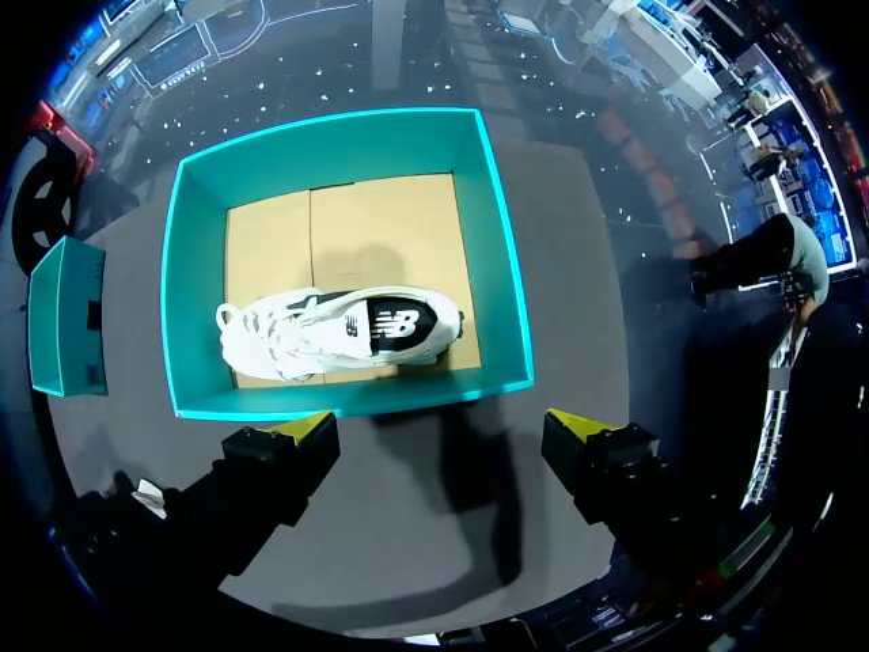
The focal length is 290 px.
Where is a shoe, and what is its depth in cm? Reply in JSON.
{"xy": [300, 333], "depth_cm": 26.5}
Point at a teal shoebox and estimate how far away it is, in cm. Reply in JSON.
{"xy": [333, 150], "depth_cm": 29.1}
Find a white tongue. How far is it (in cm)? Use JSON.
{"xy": [345, 333], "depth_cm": 26.2}
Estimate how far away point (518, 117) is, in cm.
44.4
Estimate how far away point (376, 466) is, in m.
0.350
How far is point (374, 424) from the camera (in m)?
0.356
